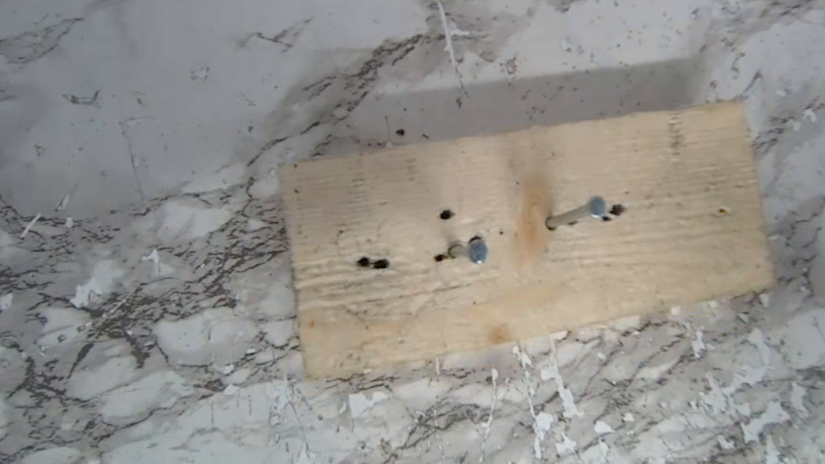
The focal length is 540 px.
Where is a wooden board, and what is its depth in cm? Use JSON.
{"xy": [671, 164], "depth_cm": 23.1}
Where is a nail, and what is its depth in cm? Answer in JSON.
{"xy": [591, 208], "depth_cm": 22.2}
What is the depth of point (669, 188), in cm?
23.0
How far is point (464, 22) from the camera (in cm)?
26.2
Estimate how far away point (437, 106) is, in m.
0.26
